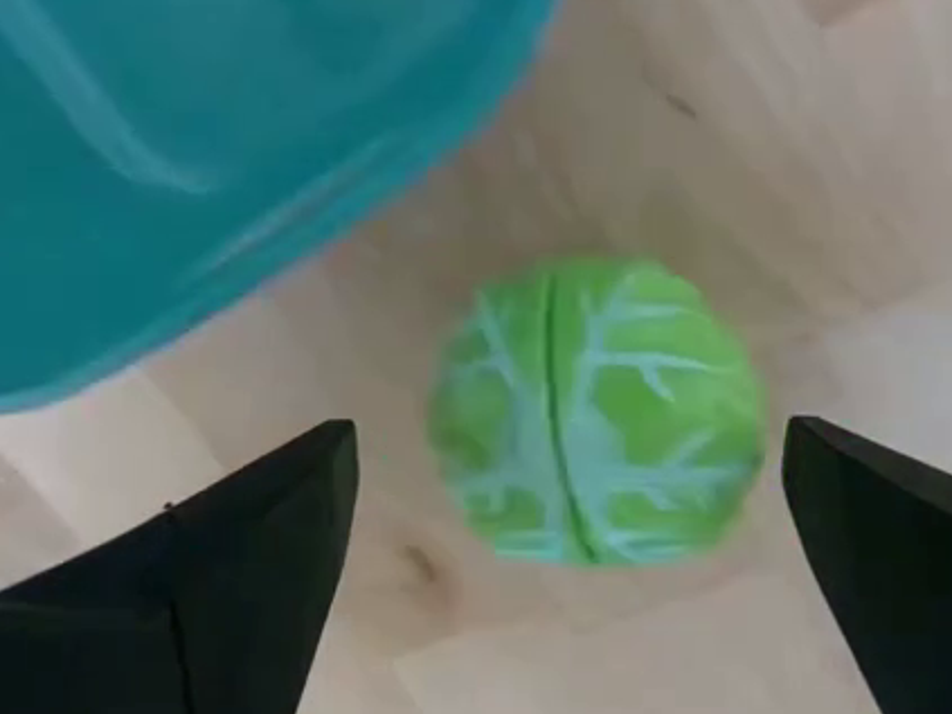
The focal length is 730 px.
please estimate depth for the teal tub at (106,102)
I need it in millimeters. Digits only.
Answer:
123
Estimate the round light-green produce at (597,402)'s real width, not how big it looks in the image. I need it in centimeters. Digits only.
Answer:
5.2
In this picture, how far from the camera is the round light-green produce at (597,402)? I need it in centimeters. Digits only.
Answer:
10.4
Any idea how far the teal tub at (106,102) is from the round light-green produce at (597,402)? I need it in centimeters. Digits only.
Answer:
9.6
